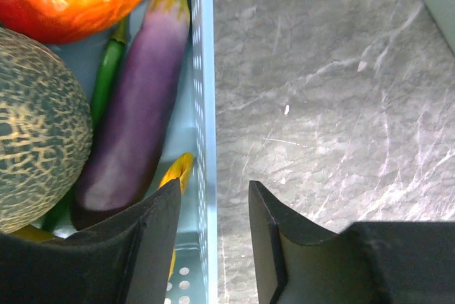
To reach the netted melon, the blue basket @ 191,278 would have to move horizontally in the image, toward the left.
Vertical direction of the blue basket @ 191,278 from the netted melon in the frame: down
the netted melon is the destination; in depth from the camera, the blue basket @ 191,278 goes closer
